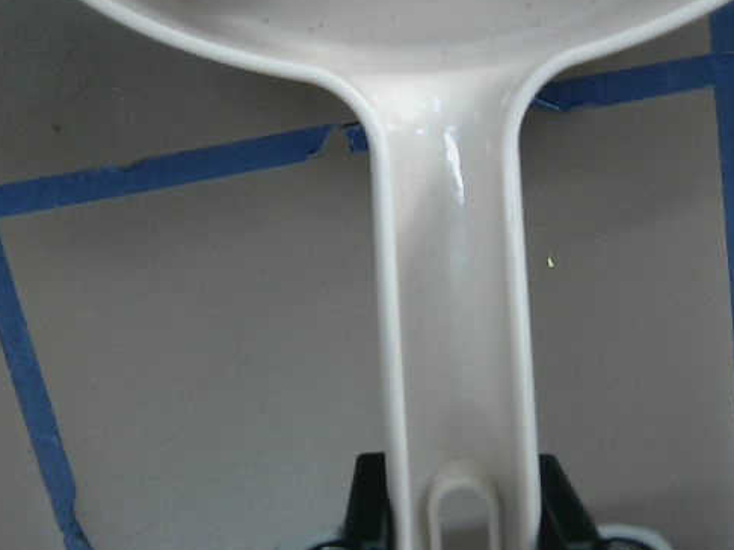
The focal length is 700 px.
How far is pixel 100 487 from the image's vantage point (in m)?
0.24

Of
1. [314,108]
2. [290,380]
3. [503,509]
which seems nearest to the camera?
[503,509]

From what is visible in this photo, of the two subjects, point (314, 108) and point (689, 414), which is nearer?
point (314, 108)

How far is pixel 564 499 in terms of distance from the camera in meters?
0.13

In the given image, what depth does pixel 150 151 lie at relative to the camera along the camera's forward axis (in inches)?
8.53

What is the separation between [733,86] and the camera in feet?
0.68

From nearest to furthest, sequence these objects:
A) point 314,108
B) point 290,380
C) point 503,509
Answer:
point 503,509
point 314,108
point 290,380

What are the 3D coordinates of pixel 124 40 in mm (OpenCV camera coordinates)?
(-72, -70, 209)

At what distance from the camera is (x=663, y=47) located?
0.676ft

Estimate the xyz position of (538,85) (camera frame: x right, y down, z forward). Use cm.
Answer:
(3.5, -3.9, 14.1)

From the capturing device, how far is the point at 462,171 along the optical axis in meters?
0.14

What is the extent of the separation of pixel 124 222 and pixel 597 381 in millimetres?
161

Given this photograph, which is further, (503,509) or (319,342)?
(319,342)

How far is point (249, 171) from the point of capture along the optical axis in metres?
0.22

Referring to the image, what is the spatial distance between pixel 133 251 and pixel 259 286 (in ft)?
0.13

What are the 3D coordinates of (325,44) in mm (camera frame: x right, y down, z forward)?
(-10, -57, 172)

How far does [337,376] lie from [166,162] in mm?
87

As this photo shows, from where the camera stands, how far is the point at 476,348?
143mm

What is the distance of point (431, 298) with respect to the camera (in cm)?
14.4

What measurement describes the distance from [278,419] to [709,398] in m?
0.14

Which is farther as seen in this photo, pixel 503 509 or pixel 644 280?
pixel 644 280

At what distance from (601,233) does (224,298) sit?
12.2cm

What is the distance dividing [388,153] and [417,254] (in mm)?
22
